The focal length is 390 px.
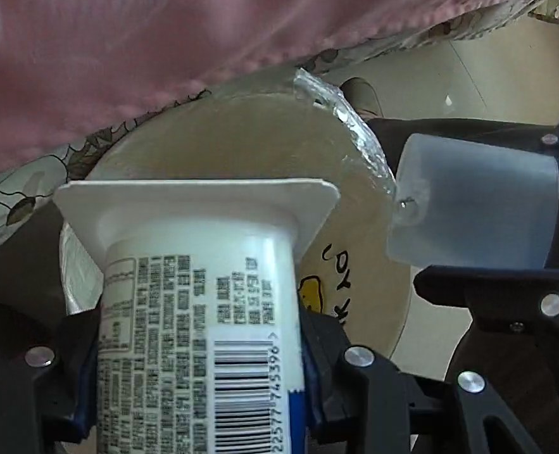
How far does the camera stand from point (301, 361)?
77mm

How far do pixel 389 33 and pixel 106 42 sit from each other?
15.6 cm

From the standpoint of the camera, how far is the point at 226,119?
275mm

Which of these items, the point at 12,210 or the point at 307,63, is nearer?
the point at 12,210

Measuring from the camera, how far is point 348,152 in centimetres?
25.1

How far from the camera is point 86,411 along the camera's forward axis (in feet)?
0.208

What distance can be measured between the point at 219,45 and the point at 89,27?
0.151ft

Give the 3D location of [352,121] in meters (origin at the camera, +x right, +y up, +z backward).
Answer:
(0.048, 0.066, -0.240)

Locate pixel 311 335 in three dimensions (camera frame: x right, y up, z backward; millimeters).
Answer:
(8, -25, -89)

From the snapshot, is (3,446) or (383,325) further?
(383,325)

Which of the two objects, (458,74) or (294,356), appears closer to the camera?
(294,356)

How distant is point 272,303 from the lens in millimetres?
75

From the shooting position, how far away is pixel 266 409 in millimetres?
65

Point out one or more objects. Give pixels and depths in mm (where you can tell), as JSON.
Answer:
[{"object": "white yogurt cup", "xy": [200, 337], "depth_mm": 66}, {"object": "large cream paper bucket", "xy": [364, 211], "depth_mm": 324}, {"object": "clear cup", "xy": [472, 211]}]

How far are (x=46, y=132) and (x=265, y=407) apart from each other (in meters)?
0.101

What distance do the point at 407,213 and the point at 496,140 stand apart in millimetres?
246

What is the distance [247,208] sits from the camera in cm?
7.9

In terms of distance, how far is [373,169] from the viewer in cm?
25.8
